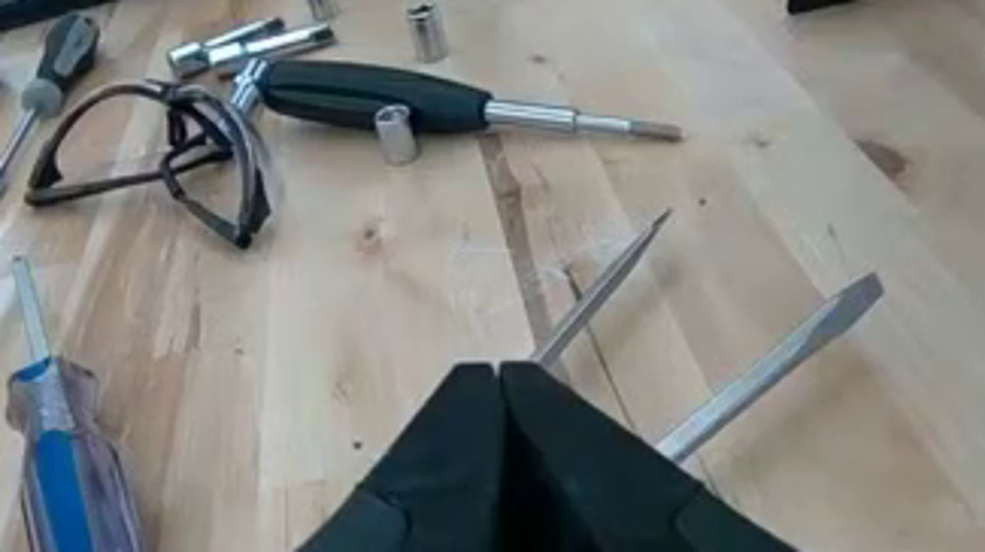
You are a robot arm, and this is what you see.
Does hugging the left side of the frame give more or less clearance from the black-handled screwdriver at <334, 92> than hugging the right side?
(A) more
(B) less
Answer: (B) less
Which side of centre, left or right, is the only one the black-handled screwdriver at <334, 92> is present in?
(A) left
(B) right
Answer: (A) left
